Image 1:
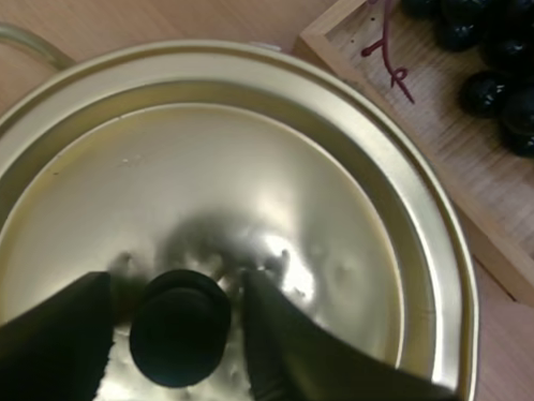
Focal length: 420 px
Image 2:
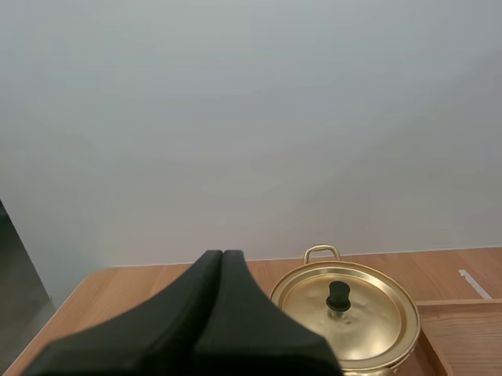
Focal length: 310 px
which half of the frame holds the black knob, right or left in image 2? Right.
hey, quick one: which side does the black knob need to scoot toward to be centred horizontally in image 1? Right.
